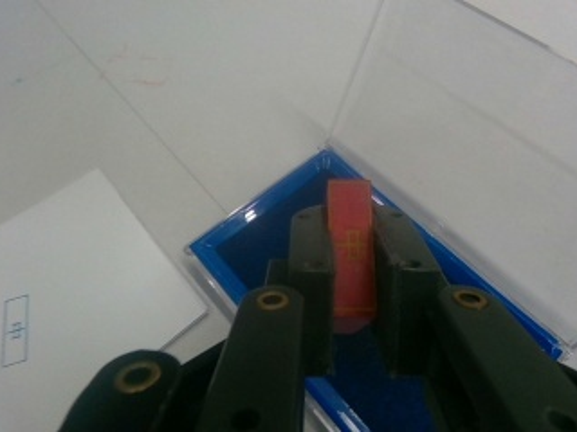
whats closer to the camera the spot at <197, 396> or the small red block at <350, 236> the spot at <197, 396>
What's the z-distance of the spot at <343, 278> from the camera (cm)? 9.0 centimetres
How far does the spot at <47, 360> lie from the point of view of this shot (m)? 0.166 metres
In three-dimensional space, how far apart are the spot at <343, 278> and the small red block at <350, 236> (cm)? 1.1 centimetres
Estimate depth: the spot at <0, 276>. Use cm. 18.7 centimetres
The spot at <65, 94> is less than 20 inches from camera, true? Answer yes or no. yes
